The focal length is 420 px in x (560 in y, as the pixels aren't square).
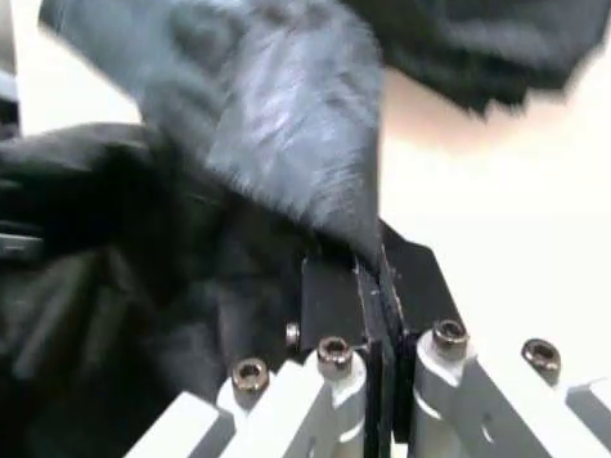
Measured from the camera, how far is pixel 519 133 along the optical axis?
0.396 metres

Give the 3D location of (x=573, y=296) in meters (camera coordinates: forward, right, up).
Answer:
(0.410, 0.268, -0.051)

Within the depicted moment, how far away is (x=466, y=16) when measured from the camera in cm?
34.3

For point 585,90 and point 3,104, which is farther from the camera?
point 3,104

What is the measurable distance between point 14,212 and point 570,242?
0.442 meters

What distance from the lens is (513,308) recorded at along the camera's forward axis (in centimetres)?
43.9

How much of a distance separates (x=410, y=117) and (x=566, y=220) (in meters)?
0.167

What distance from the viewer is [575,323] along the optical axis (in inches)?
16.38

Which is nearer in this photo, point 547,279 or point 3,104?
point 547,279

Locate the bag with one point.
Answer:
(274,144)

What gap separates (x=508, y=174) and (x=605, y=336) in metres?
0.156

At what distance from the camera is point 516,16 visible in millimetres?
328

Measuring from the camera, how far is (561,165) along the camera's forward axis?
38.6cm

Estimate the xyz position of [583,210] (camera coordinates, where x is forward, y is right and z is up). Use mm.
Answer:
(386, 261, 13)

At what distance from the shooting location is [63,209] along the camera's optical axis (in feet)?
0.625

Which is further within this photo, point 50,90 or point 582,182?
point 50,90

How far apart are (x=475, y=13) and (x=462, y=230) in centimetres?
17.1

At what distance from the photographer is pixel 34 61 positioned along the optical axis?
64.0cm
